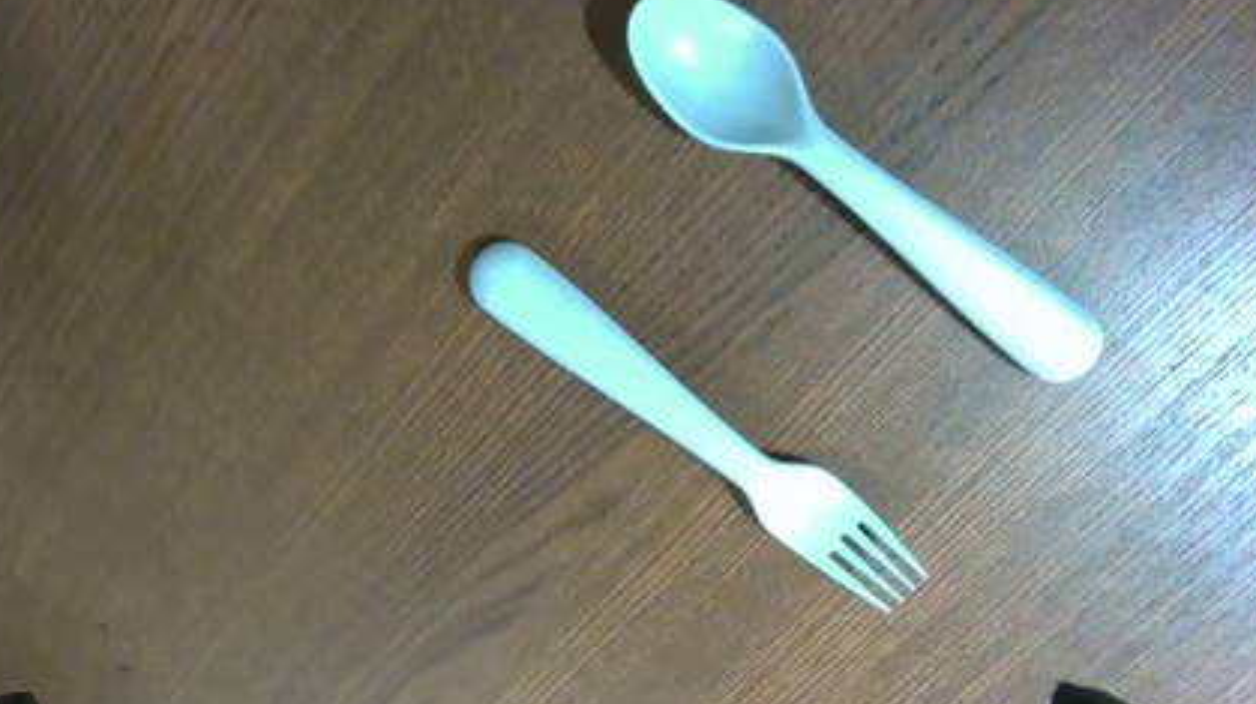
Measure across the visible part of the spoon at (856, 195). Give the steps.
Physical size ≈ 16.0 cm
Endpoints: (640, 1), (1066, 383)
Size in pixels = √((1066 − 640)² + (383 − 1)²) = 572 px
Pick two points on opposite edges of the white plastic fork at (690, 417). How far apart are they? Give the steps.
Physical size ≈ 16.8 cm
Endpoints: (479, 253), (909, 588)
Size in pixels = √((909 − 479)² + (588 − 253)²) = 545 px
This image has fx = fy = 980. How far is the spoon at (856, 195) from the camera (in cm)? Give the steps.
Distance = focal length × physical size / size in pixels = 980 × 16.0 / 572 = 27.4 cm
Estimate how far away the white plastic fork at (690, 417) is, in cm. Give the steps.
Distance = focal length × physical size / size in pixels = 980 × 16.8 / 545 = 30.2 cm
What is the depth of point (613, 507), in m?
0.306
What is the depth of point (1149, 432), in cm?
28.3
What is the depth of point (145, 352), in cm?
30.8
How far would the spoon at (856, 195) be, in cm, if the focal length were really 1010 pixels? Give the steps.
Distance = focal length × physical size / size in pixels = 1010 × 16.0 / 572 = 28.3 cm
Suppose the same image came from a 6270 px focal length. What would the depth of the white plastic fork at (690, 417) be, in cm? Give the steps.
Distance = focal length × physical size / size in pixels = 6270 × 16.8 / 545 = 193.3 cm
